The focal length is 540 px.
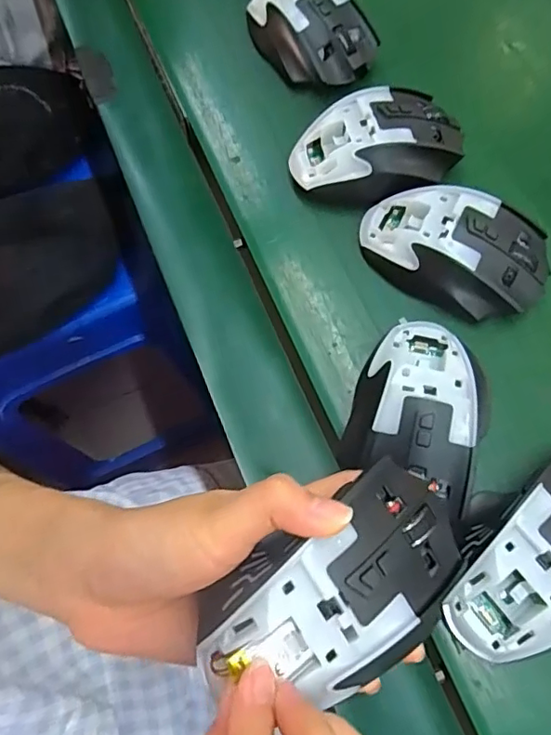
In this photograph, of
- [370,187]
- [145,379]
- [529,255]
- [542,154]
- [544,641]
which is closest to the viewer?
[544,641]

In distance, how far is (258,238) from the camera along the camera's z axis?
1.199ft

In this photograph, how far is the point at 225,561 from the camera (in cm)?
20.1

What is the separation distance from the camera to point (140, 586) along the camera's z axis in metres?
0.201

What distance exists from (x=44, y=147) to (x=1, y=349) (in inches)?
9.39

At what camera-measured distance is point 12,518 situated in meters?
0.261

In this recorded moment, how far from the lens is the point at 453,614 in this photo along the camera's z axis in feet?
0.876

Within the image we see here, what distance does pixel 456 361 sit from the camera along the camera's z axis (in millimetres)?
289

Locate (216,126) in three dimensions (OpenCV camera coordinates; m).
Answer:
(-0.042, -0.179, 0.394)

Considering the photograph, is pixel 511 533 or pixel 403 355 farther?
pixel 403 355

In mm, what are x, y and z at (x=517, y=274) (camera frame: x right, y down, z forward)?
(145, -56, 311)

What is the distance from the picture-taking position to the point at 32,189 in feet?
1.953

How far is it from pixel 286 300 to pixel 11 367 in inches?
14.14

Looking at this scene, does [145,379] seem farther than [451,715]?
Yes

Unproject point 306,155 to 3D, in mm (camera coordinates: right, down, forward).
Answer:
(22, -145, 358)

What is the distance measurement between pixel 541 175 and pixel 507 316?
1.432 feet

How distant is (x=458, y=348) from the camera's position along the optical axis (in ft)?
0.984

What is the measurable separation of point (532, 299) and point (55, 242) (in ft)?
1.450

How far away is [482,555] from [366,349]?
13.0 cm

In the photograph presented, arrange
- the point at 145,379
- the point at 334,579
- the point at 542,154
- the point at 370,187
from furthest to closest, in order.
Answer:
the point at 145,379, the point at 542,154, the point at 370,187, the point at 334,579

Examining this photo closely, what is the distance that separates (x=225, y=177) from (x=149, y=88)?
105 millimetres

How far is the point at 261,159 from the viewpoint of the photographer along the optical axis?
380 mm

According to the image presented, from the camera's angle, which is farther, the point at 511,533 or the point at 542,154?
the point at 542,154
